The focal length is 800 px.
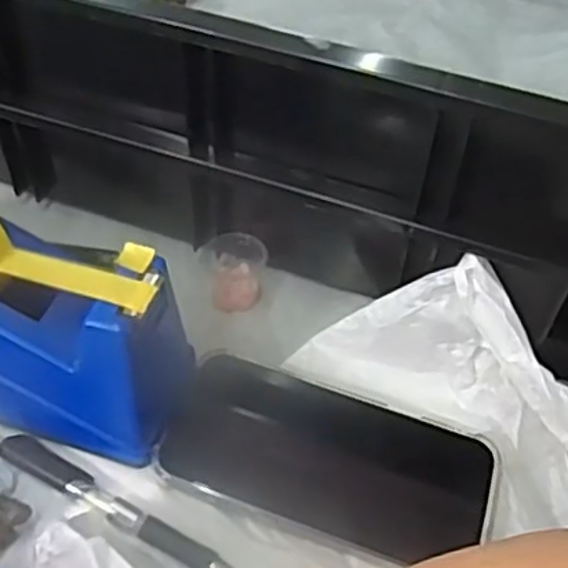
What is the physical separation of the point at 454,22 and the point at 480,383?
0.250m

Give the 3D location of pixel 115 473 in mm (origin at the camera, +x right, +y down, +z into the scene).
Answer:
(-85, 94, 410)

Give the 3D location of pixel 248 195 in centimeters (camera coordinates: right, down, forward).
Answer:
(-2.0, -5.1, 44.8)

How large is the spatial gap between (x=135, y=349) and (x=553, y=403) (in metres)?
0.213

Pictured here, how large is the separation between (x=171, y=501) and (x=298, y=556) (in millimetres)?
67

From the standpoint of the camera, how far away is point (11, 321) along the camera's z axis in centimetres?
37.0

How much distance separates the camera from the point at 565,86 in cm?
45.8

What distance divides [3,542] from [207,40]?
0.824 ft

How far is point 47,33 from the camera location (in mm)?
449

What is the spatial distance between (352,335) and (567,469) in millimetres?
133

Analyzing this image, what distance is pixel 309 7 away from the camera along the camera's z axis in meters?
0.536

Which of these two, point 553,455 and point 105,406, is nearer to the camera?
point 105,406

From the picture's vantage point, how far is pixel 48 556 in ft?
1.121

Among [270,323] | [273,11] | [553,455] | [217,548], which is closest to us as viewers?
[217,548]

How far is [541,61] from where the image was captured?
480mm

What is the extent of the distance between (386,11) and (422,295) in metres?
0.225

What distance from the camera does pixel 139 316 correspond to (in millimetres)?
356

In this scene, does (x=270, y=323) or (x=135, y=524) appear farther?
(x=270, y=323)

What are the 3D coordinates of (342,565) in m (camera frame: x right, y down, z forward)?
(0.027, 0.130, 0.382)

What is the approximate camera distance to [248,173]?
43.7 centimetres

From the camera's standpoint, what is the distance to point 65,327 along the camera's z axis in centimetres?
37.1

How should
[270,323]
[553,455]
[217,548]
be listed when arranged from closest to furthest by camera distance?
[217,548], [553,455], [270,323]
